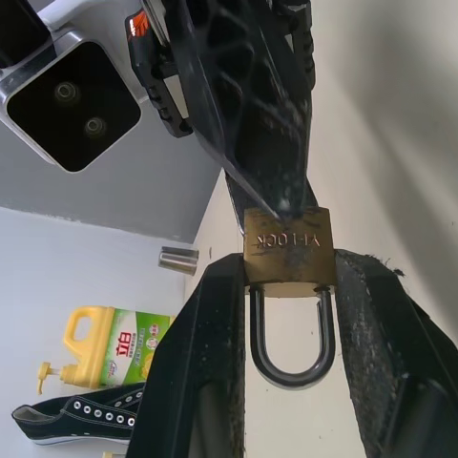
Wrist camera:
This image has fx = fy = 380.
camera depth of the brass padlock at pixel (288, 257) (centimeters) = 9.5
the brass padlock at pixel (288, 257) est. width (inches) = 0.9
